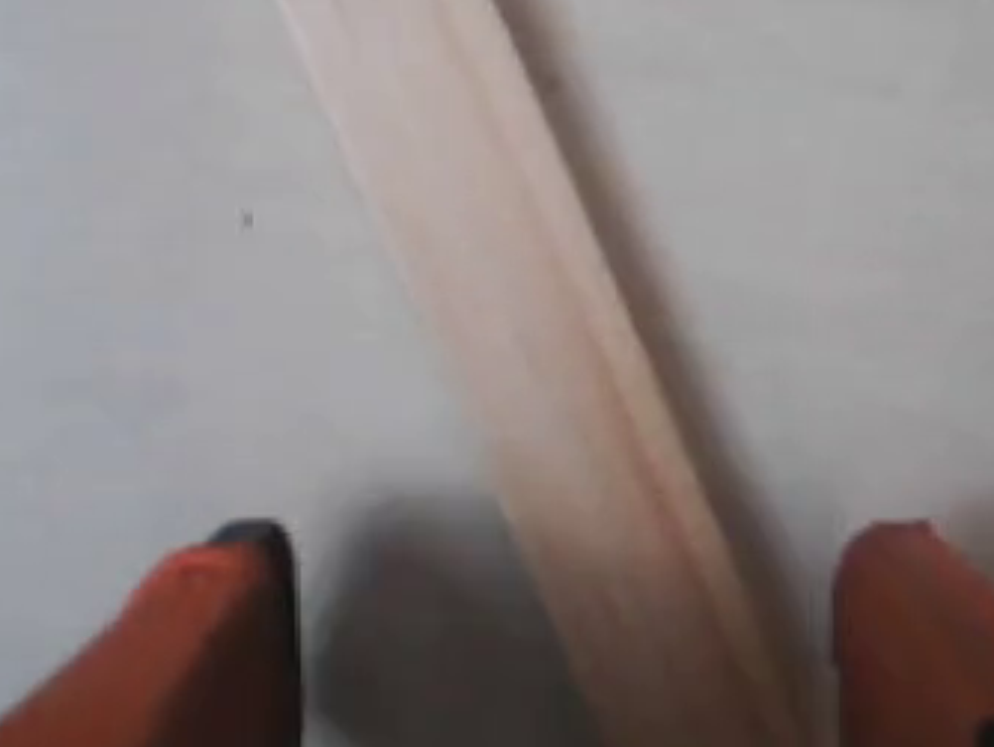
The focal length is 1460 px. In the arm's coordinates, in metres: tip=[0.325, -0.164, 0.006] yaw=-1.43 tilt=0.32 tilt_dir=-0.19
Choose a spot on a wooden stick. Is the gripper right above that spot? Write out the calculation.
Wooden stick: at (385, 4)
Where the gripper would land: (575, 598)
Gap right in the picture ≈ -0.017 m
Gap up in the picture ≈ 0.052 m
Picture right, in the arm's axes = (cos(yaw), sin(yaw)) = (cos(-1.43), sin(-1.43)) = (0.140, -0.990)
Picture up, in the arm's axes = (-sin(yaw), cos(yaw)) = (0.990, 0.140)
Move = gap right × picture right + gap up × picture up = -0.017 × (0.140, -0.990) + 0.052 × (0.990, 0.140) = (0.049, 0.024) m
New position = tip + move = (0.325, -0.164) + (0.049, 0.024) = (0.374, -0.140) m
Distance to move = √(0.049² + 0.024²) = 0.055 m
Lined up (within 0.02 m)? 0.055 ≥ 0.02, so no
